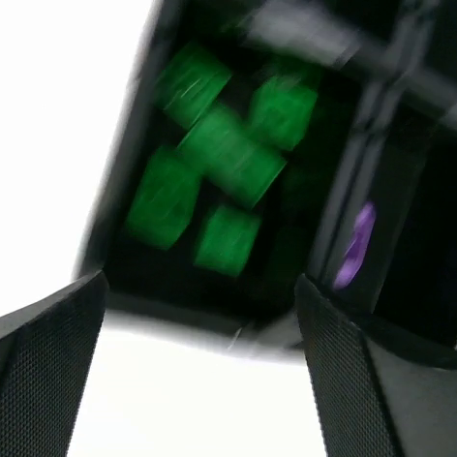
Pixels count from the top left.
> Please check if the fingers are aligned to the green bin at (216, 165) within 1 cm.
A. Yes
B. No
B. No
